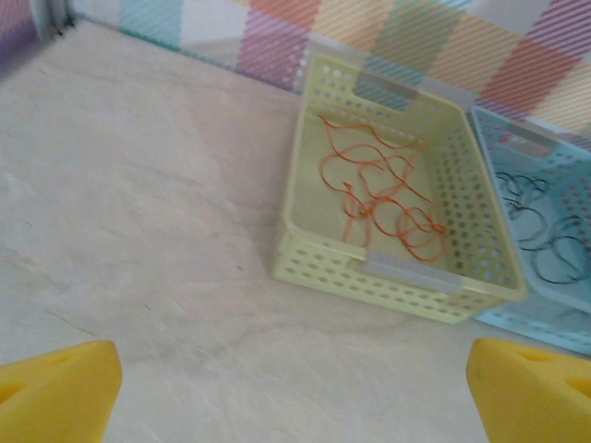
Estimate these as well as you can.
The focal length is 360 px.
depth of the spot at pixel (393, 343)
Approx. 0.320 m.

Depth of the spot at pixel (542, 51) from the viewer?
Approx. 0.474 m.

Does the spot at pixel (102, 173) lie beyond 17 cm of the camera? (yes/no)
Yes.

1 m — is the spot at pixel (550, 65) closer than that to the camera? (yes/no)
Yes.

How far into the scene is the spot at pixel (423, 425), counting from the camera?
Approx. 0.282 m.

